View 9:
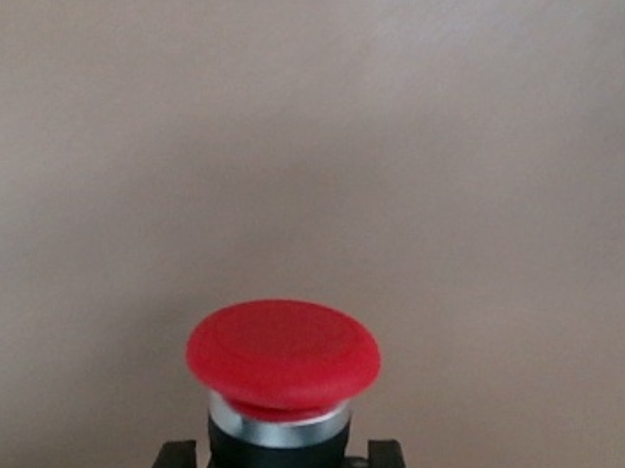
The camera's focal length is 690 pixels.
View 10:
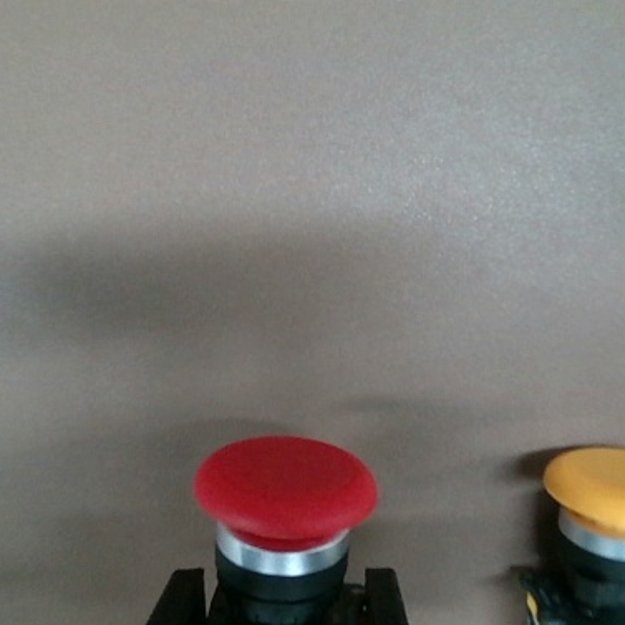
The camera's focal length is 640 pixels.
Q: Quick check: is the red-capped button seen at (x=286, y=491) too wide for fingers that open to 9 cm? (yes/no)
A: No
